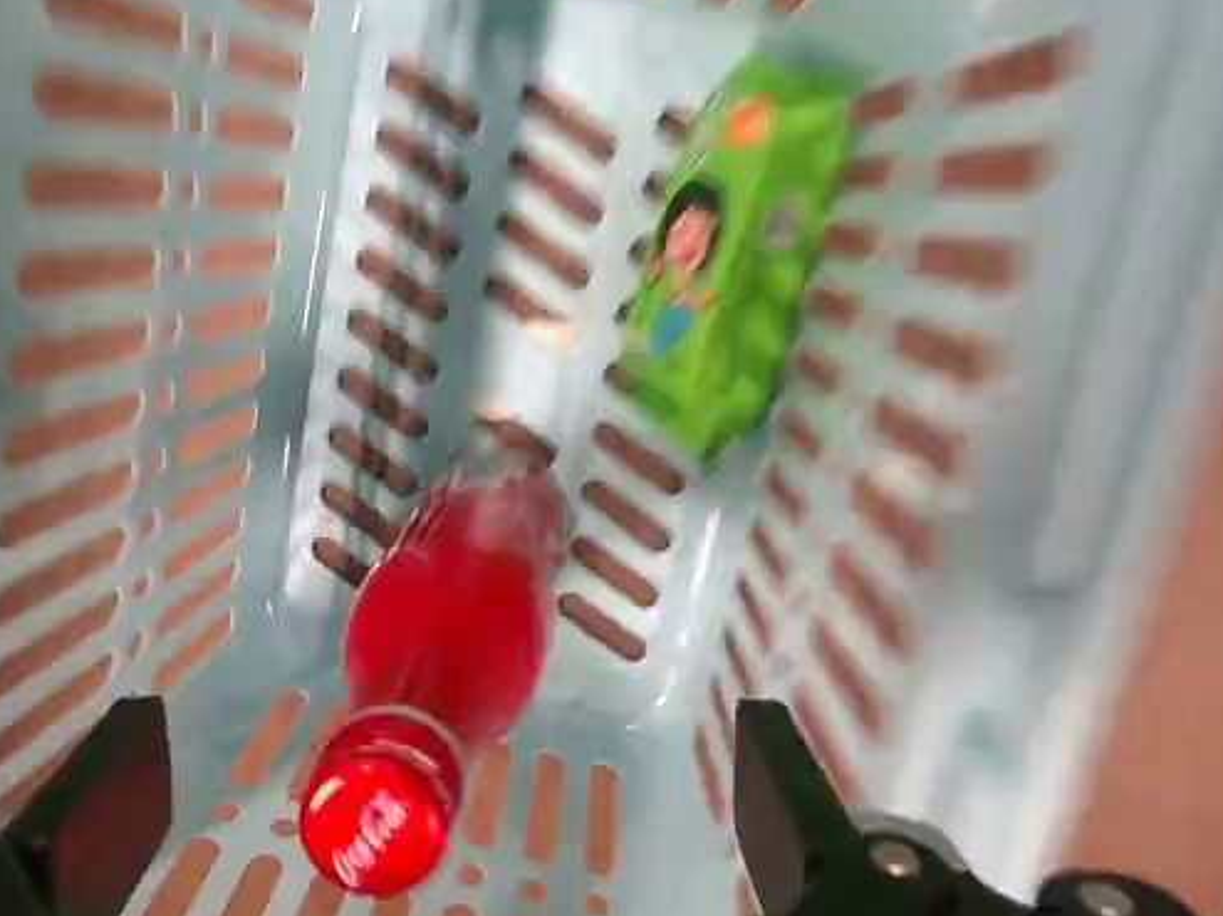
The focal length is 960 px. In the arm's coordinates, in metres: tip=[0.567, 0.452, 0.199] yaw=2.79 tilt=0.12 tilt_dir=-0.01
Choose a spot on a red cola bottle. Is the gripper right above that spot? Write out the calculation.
Red cola bottle: pixel (446, 627)
Where the gripper would land: (512, 555)
Offset right in the image ~ -0.011 m
Offset up in the image ~ -0.006 m
Image right, in the arm's axes = (cos(yaw), sin(yaw)) = (cos(2.79), sin(2.79)) = (-0.939, 0.344)
Image up, in the arm's axes = (-sin(yaw), cos(yaw)) = (-0.344, -0.939)
Move = offset right * image right + offset up * image up = -0.011 * (-0.939, 0.344) + (-0.006) * (-0.344, -0.939) = (0.012, 0.002) m
Goal = tip + move = (0.567, 0.452) + (0.012, 0.002) = (0.579, 0.454) m
Length of the move = sqrt(0.012**2 + 0.002**2) = 0.012 m
Lined up (within 0.02 m)? 0.012 < 0.02, so yes
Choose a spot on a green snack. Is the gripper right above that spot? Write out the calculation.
Green snack: pixel (731, 258)
Where the gripper would land: (512, 555)
Offset right in the image ~ 0.057 m
Offset up in the image ~ 0.067 m
Image right, in the arm's axes = (cos(yaw), sin(yaw)) = (cos(2.79), sin(2.79)) = (-0.939, 0.344)
Image up, in the arm's axes = (-sin(yaw), cos(yaw)) = (-0.344, -0.939)
Move = offset right * image right + offset up * image up = 0.057 * (-0.939, 0.344) + 0.067 * (-0.344, -0.939) = (-0.077, -0.043) m
Goal = tip + move = (0.567, 0.452) + (-0.077, -0.043) = (0.490, 0.409) m
Length of the move = sqrt((-0.077)**2 + (-0.043)**2) = 0.088 m
Lined up (within 0.02 m)? 0.088 >= 0.02, so no
